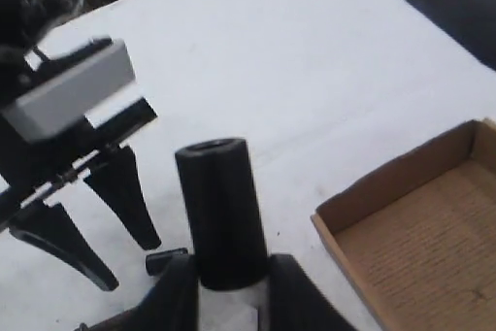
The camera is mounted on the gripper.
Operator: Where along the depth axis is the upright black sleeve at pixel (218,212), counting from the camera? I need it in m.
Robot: 0.111 metres
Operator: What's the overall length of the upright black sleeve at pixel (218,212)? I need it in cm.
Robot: 3.6 centimetres
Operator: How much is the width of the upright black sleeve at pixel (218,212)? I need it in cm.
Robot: 1.7 centimetres
